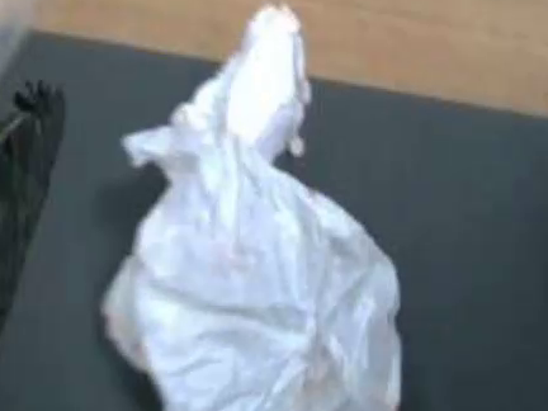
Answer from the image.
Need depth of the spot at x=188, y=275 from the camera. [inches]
The spot at x=188, y=275 sits about 5.1 inches away.
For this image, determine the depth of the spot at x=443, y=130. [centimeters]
It's 19.8 centimeters away.
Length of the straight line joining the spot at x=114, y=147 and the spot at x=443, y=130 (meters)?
About 0.103 meters, straight-line.
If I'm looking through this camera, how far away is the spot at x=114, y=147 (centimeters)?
About 17.6 centimeters from the camera.
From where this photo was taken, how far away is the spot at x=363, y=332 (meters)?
Looks like 0.127 meters.
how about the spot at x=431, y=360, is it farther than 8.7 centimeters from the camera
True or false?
true
